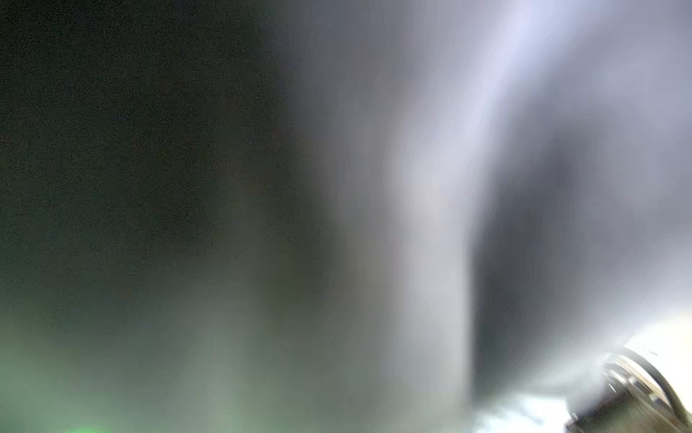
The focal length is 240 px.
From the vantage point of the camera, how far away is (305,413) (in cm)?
6.1

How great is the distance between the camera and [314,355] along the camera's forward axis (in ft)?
0.289

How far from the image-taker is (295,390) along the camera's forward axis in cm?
8.5

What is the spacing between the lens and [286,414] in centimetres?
8.5

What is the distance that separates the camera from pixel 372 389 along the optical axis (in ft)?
0.221
